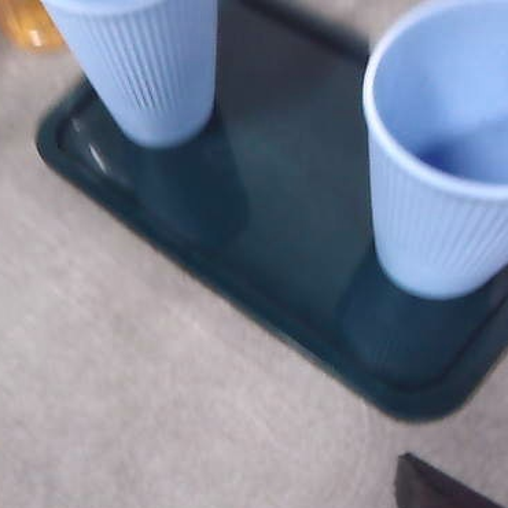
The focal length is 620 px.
teleop check: sideways distance from claw to the tray seen at (x=290, y=261)? Roughly is fine. Say it as you would aloud.
Five centimetres to the right.
How far ahead along the tool axis is the tray seen at (x=290, y=261) from the TCP? Roughly is fine. Say it as you would aloud.
Nineteen centimetres.
